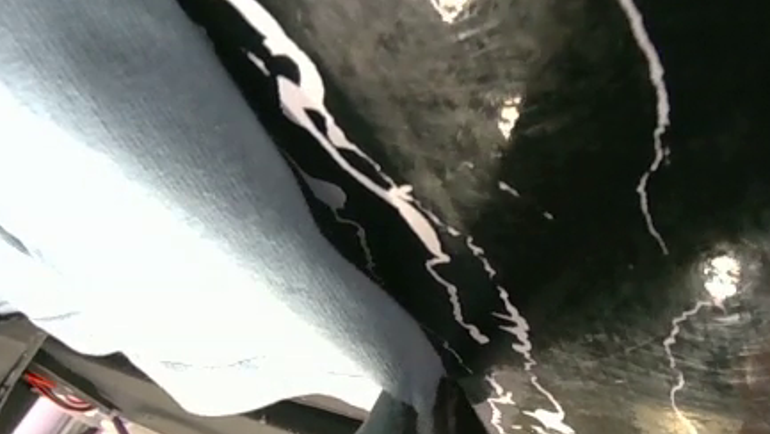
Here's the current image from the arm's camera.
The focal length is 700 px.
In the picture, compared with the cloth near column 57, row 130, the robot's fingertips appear lower.
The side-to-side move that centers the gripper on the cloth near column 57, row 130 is 0.050 meters left.
